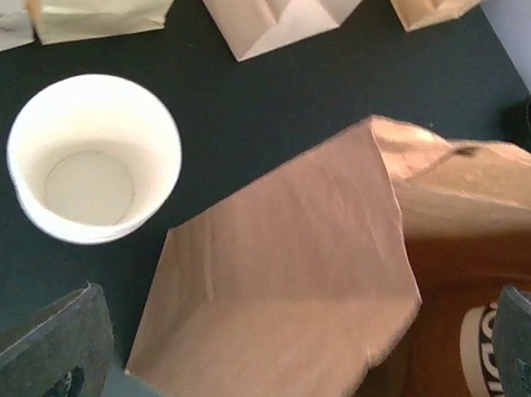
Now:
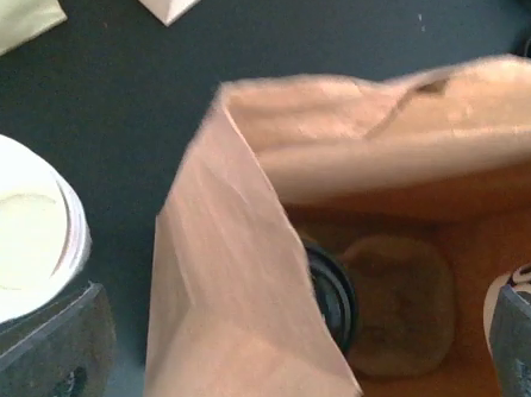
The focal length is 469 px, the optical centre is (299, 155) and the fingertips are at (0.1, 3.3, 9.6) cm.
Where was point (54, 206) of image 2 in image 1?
[123, 171]
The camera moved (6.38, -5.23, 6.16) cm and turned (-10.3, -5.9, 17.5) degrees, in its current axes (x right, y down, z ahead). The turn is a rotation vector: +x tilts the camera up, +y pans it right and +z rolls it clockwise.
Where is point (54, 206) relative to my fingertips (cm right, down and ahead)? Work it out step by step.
Same point in image 1: (123, 171)
Lens distortion: small
Without the rotation = (123, 171) rotated by (10.3, 5.9, -17.5) degrees = (175, 132)
Shift in x = 175 - 54 = 121 px
Pixels from centre = 175 - 299 = -124 px
Depth = (focal length * move right - pixels from centre * move ahead) / shift = (469 * 6.38 - (-124) * 6.16) / 121 = (2992.22 - (-763.84)) / 121 = 3756.06 / 121 = 31.0 cm
Right of the camera: about -16.4 cm
Down from the camera: about 3.4 cm
From the fingertips = (right, down, depth) - fingertips = (-16.4, 3.4, 31.0) - (0.1, 3.3, 9.6) = (-16.5, 0.1, 21.4) cm
Would the fingertips close on that exact spot? no
